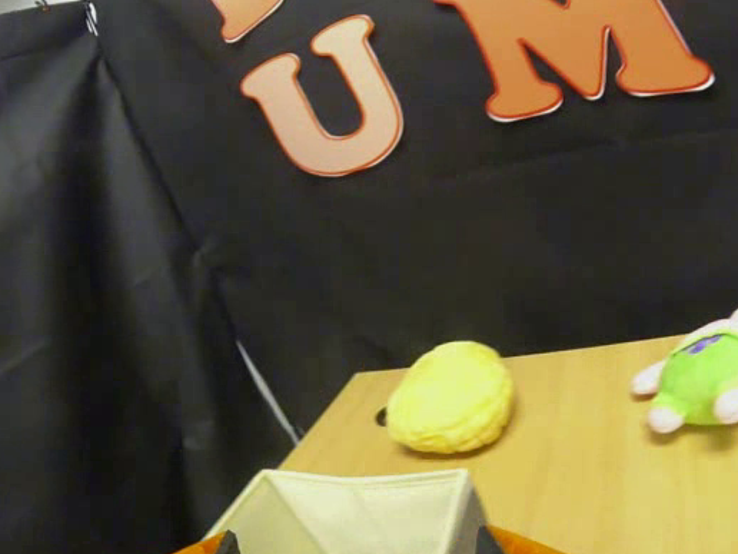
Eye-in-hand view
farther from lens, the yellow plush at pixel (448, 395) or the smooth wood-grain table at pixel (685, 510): yellow plush
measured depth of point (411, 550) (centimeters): 32
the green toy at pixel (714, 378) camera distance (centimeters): 35
